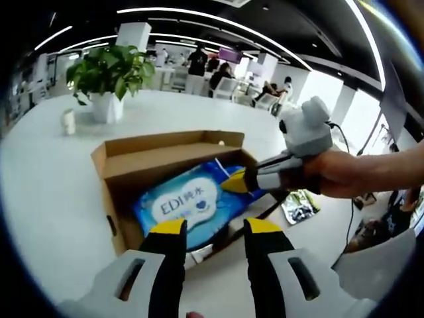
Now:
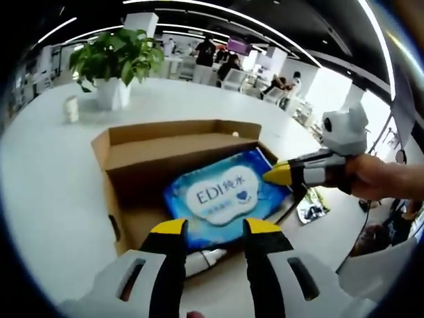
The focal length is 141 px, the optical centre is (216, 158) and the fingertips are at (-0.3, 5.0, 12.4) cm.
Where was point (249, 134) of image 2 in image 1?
[233, 142]
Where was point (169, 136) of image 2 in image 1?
[160, 148]
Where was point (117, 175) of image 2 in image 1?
[114, 182]
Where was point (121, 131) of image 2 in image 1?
[116, 144]
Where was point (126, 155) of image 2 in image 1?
[121, 165]
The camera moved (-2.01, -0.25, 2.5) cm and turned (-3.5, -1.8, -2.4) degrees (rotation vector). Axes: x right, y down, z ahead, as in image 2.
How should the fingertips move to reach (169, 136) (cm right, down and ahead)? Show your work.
In image 1: (160, 148)
Lens distortion: small
Corrected for the turn = (160, 148) rotated by (3.5, 1.8, 2.4) degrees = (165, 137)
Parallax in x = 165 - 169 = -4 px, too small to triangulate
Estimated depth ≈ 32.7 cm
Right of the camera ≈ -11.6 cm
Down from the camera ≈ -5.3 cm
From the fingertips = (right, down, depth) - fingertips = (-11.6, -5.3, 32.7) - (-0.3, 5.0, 12.4) = (-11.3, -10.3, 20.3) cm
Between the fingers? no
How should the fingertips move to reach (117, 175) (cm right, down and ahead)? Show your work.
In image 1: (114, 182)
Lens distortion: too large to triangulate
Estimated depth ≈ 14.9 cm
Right of the camera ≈ -12.9 cm
Down from the camera ≈ 2.2 cm
From the fingertips = (right, down, depth) - fingertips = (-12.9, 2.2, 14.9) - (-0.3, 5.0, 12.4) = (-12.6, -2.8, 2.5) cm
Between the fingers? no
